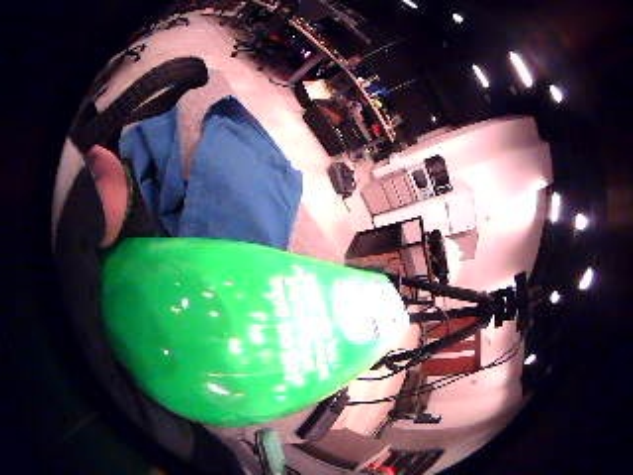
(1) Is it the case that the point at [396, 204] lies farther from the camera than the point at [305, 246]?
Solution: yes
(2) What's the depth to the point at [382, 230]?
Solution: 1.31m
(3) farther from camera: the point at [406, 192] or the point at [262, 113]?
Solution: the point at [406, 192]
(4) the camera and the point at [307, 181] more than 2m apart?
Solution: no
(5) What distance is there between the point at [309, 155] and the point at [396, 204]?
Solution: 1.21m
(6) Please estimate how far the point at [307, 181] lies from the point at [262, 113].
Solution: 0.67m
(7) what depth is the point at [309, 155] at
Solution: 1.25m
